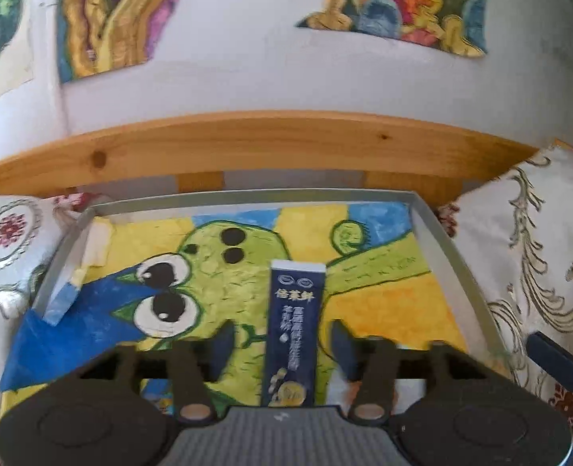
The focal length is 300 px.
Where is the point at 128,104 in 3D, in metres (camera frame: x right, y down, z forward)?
(-0.183, -0.154, 0.288)

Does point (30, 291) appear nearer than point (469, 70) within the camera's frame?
Yes

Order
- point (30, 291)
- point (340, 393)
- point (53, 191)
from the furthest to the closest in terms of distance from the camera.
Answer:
point (53, 191)
point (30, 291)
point (340, 393)

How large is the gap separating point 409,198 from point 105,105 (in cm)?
36.4

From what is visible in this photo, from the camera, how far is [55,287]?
7.84 inches

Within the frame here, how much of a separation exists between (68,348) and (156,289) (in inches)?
3.74

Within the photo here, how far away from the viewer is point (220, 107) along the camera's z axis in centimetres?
30.4

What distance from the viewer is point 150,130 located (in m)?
0.247

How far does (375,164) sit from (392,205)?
48 millimetres

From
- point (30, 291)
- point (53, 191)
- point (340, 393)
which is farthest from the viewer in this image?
point (53, 191)

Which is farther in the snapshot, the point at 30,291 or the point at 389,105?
the point at 389,105

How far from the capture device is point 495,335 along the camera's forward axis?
16.0cm

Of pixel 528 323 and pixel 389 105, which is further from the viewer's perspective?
pixel 389 105

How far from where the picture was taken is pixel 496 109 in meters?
0.304

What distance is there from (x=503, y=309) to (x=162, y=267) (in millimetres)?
284

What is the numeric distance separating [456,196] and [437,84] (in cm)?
14.0

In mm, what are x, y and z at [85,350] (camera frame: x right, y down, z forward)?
(-161, 91, 182)

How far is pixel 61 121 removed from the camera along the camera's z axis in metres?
0.280

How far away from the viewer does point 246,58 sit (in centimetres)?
27.7

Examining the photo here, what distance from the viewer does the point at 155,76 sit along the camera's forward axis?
0.275m

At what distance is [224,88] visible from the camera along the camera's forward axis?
294 mm

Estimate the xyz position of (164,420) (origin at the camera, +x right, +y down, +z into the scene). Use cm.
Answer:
(-2.7, 4.0, 5.0)

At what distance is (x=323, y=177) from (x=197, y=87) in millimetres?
171
